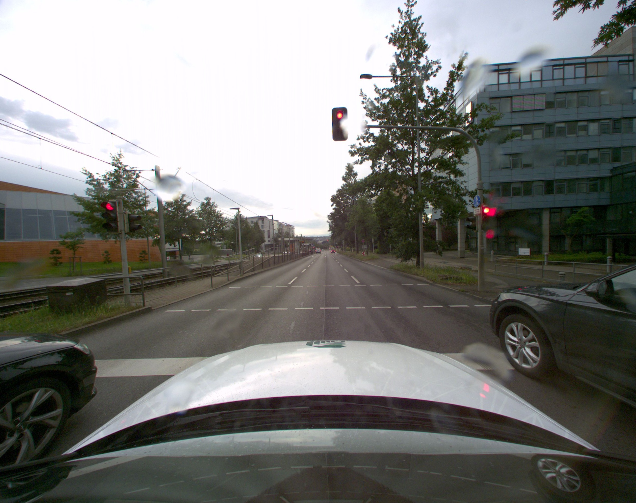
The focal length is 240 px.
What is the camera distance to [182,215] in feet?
134

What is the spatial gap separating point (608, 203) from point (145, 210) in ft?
198

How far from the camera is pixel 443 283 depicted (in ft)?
34.0

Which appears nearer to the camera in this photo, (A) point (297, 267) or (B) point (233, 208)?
(B) point (233, 208)

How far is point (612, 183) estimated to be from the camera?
93.1ft

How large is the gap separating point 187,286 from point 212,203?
47997mm

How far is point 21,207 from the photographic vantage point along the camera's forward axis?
34501 mm

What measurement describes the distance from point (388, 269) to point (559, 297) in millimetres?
16187

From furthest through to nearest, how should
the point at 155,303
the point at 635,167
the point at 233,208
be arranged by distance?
the point at 635,167, the point at 233,208, the point at 155,303

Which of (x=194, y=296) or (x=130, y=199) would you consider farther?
(x=130, y=199)

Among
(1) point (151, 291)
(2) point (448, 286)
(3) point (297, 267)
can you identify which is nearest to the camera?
(2) point (448, 286)

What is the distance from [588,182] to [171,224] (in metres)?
56.9

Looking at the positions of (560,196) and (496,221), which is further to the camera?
(496,221)

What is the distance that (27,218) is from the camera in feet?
139

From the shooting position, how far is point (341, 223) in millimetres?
48785

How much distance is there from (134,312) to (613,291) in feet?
27.2

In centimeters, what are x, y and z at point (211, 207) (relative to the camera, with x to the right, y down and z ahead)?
(-2470, -922, 5280)

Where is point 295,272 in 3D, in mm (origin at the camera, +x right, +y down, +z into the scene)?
(-1972, 1587, 17400)

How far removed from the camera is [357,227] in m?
38.3

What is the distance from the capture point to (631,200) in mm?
26483

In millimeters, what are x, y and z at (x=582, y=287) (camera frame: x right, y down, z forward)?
(2308, 329, 2115)

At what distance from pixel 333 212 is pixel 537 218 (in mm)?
32530

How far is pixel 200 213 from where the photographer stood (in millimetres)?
51146
